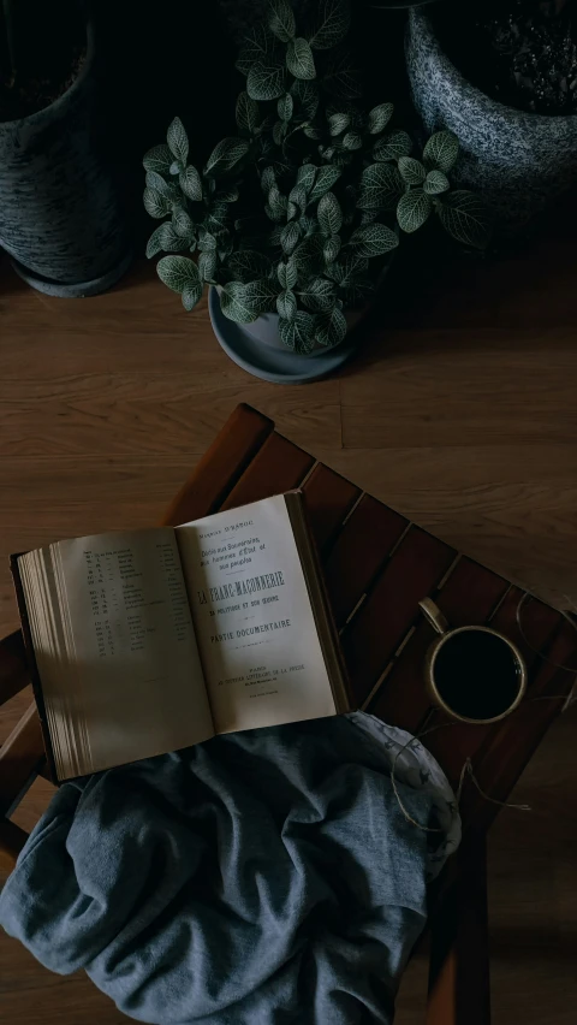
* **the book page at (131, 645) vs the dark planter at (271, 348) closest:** the book page
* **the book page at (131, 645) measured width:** 13.0 cm
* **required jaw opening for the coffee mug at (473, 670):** 8.0 cm
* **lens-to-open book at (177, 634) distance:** 103.4 cm
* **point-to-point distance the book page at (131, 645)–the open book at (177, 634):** 4.0 cm
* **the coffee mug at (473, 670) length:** 11.7 cm
